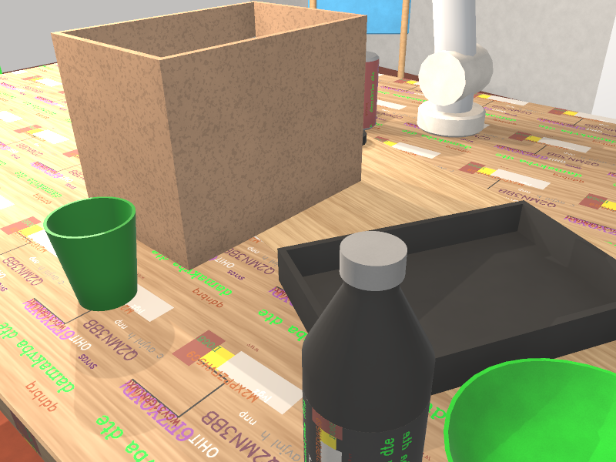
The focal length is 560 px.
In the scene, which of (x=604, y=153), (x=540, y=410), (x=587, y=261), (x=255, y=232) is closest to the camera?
(x=540, y=410)

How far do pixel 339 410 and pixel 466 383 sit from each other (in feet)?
0.583

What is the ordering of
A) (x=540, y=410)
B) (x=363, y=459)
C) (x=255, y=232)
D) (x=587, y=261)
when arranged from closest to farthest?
(x=363, y=459), (x=540, y=410), (x=587, y=261), (x=255, y=232)

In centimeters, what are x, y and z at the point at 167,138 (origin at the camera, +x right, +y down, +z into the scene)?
(-13.2, -8.7, 52.7)

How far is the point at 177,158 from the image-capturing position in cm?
53.8

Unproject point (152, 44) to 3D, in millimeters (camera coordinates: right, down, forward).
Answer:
(-191, -230, 693)

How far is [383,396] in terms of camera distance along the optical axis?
253mm

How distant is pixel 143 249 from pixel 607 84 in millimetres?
1826

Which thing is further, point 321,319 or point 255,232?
point 255,232

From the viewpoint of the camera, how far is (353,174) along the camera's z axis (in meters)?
0.771

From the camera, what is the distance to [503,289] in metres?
0.556

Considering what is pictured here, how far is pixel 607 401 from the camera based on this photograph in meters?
0.409

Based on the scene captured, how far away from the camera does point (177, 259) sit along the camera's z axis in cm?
60.6

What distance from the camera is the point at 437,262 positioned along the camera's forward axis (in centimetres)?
60.0

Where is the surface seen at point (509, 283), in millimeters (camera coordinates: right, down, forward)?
(203, 53, 565)

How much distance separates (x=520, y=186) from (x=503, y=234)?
5.85 inches

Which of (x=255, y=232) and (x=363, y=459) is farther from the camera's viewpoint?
(x=255, y=232)

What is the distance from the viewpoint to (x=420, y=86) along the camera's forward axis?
0.935 meters

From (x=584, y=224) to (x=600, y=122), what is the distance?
40.6cm

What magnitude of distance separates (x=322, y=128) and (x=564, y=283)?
32.3 cm

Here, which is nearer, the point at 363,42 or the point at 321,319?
the point at 321,319

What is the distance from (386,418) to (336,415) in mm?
23

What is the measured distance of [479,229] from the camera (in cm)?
63.4
